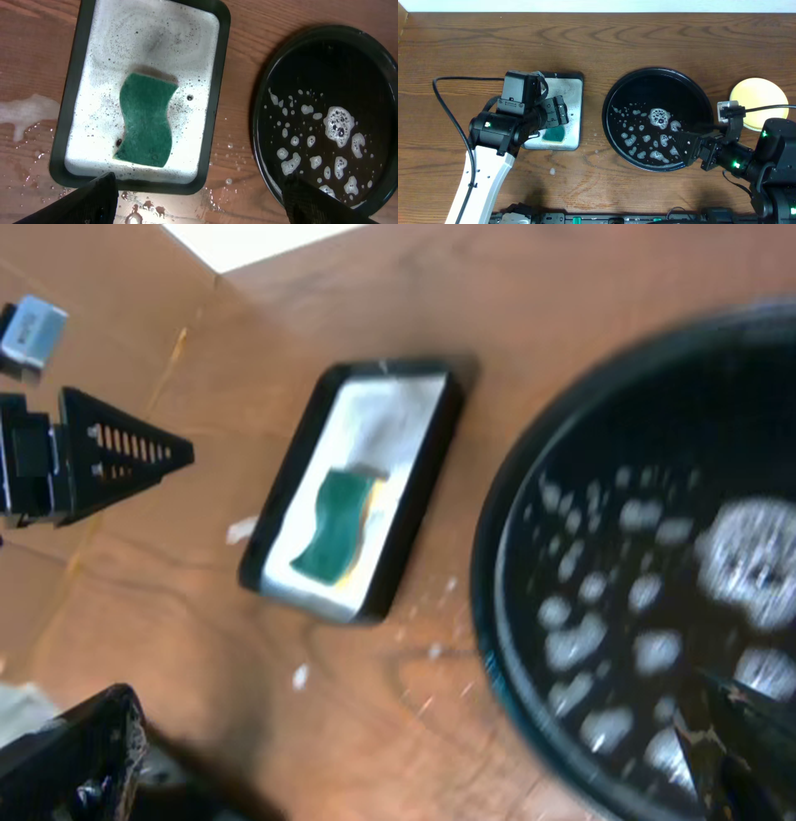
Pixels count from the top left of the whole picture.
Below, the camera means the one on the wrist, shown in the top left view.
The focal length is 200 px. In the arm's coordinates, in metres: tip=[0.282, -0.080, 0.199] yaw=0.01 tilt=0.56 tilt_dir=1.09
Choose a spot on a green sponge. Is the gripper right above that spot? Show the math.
Green sponge: pixel (146, 121)
Where the gripper would land: (161, 143)
Error right in the picture ≈ -0.019 m
Error up in the picture ≈ 0.027 m
Picture right, in the arm's axes = (cos(yaw), sin(yaw)) = (cos(0.01), sin(0.01)) = (1.000, 0.010)
Picture up, in the arm's axes = (-sin(yaw), cos(yaw)) = (-0.010, 1.000)
Move = error right × picture right + error up × picture up = -0.019 × (1.000, 0.010) + 0.027 × (-0.010, 1.000) = (-0.019, 0.027) m
Target = tip + move = (0.282, -0.080) + (-0.019, 0.027) = (0.263, -0.053) m
Distance to move = √((-0.019)² + 0.027²) = 0.033 m
Lined up (within 0.02 m)? 0.033 ≥ 0.02, so no
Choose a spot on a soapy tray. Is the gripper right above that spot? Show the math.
Soapy tray: pixel (81, 93)
Where the gripper would land: (161, 143)
Error right in the picture ≈ -0.099 m
Error up in the picture ≈ 0.063 m
Picture right, in the arm's axes = (cos(yaw), sin(yaw)) = (cos(0.01), sin(0.01)) = (1.000, 0.010)
Picture up, in the arm's axes = (-sin(yaw), cos(yaw)) = (-0.010, 1.000)
Move = error right × picture right + error up × picture up = -0.099 × (1.000, 0.010) + 0.063 × (-0.010, 1.000) = (-0.100, 0.062) m
Target = tip + move = (0.282, -0.080) + (-0.100, 0.062) = (0.182, -0.018) m
Distance to move = √((-0.100)² + 0.062²) = 0.118 m
Lined up (within 0.02 m)? 0.118 ≥ 0.02, so no
